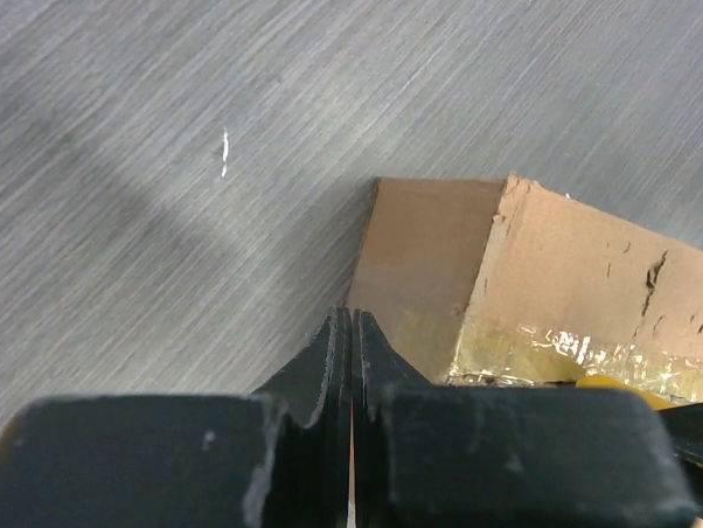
Seen from the camera, the spot at (33, 402) lies at a depth of 213 mm.
As the crow flies, the spot at (4, 467) to the spot at (33, 402) is 226 mm.
From the camera's viewpoint, the farther of the spot at (335, 326) and the spot at (360, 26) is the spot at (360, 26).
A string stretched from the spot at (352, 35) to the spot at (531, 319) would measure 173 mm.
